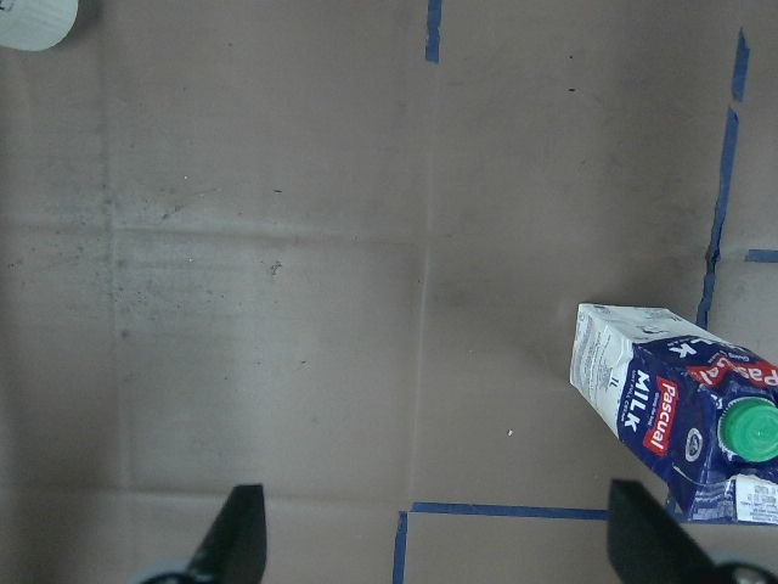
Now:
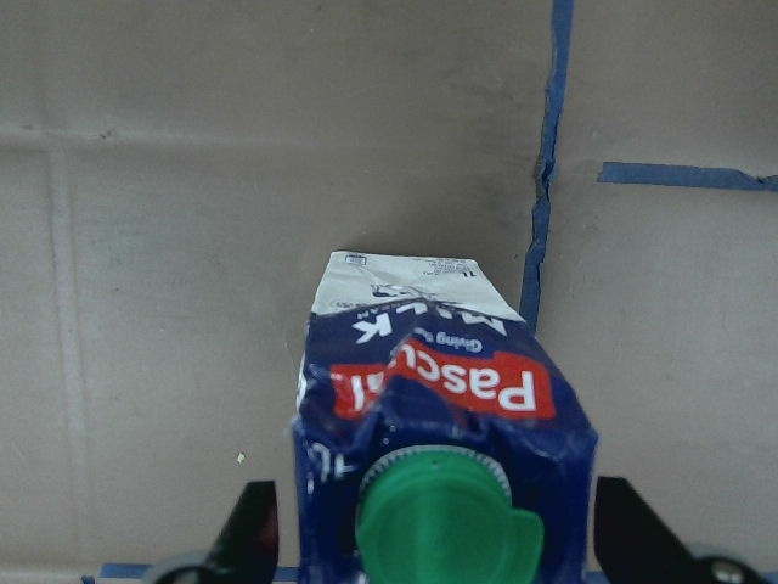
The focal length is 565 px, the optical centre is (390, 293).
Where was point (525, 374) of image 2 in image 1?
[772, 370]
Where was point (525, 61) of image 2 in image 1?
[703, 191]
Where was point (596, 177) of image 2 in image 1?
[744, 258]
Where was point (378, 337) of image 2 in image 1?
[690, 354]
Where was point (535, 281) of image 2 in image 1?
[703, 322]
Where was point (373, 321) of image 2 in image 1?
[680, 347]
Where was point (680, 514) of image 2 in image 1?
out of view
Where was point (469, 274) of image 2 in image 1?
[675, 318]
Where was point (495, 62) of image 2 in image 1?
[685, 192]
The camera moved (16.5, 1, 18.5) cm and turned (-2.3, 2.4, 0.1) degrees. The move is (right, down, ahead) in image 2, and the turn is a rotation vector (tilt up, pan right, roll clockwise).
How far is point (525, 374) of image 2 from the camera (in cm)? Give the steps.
Same point in image 1: (772, 370)
Lens distortion: small
With the camera's turn undone = (772, 370) rotated by (2.3, -2.4, -0.1) degrees = (737, 345)
Parallax in x = 737 - 525 = 212 px
Pixels from centre = 737 - 390 = 347 px
Depth = (focal length * move right - pixels from centre * move ahead) / parallax = (565 * 16.5 - 347 * 18.5) / 212 = (9322.5 - 6419.5) / 212 = 2903 / 212 = 13.7 cm
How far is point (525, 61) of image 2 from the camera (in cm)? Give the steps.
Same point in image 1: (703, 191)
Lens distortion: small
With the camera's turn undone = (703, 191) rotated by (2.3, -2.4, -0.1) degrees = (675, 169)
Parallax in x = 675 - 525 = 150 px
Pixels from centre = 675 - 390 = 285 px
Depth = (focal length * move right - pixels from centre * move ahead) / parallax = (565 * 16.5 - 285 * 18.5) / 150 = (9322.5 - 5272.5) / 150 = 4050 / 150 = 27.0 cm
